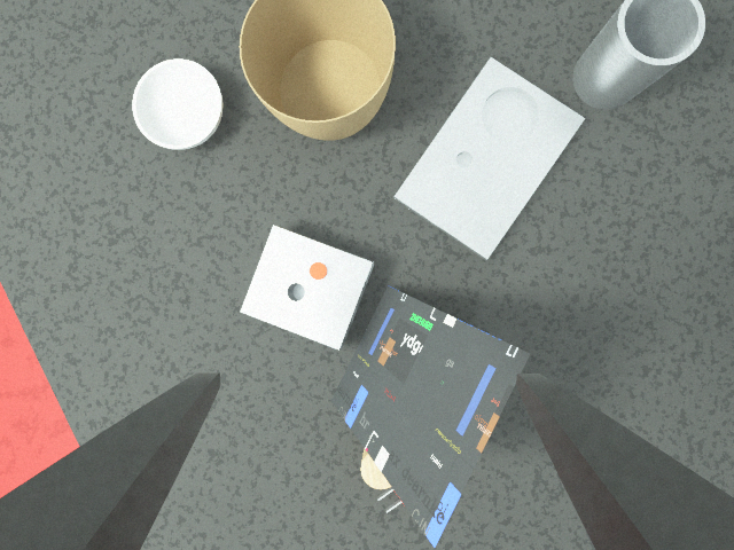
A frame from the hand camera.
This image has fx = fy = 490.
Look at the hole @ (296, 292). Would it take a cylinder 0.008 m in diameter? yes
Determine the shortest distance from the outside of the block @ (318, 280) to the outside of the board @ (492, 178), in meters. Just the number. 0.060
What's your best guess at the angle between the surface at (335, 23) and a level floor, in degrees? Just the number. 77
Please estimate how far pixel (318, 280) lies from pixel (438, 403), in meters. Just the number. 0.157
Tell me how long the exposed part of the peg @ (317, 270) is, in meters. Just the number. 0.006
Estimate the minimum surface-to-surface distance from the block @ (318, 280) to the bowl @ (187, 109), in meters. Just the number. 0.101
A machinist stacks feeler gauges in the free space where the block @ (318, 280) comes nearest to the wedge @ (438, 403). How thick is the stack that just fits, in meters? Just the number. 0.012
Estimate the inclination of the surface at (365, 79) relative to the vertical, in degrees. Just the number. 90
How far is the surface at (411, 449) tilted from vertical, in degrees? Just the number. 26
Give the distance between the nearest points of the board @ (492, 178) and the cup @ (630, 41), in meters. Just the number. 0.016
